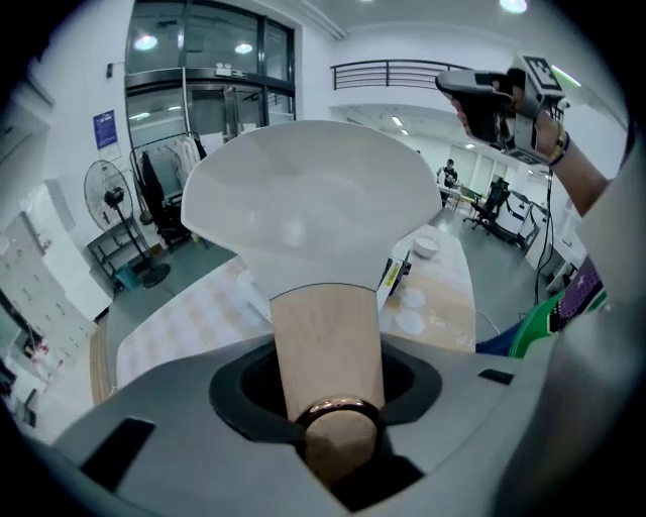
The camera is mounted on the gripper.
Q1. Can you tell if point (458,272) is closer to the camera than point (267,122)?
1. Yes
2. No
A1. 1.

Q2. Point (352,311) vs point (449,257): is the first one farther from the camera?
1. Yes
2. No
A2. 2.

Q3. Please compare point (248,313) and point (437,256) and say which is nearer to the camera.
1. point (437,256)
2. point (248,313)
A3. 2.

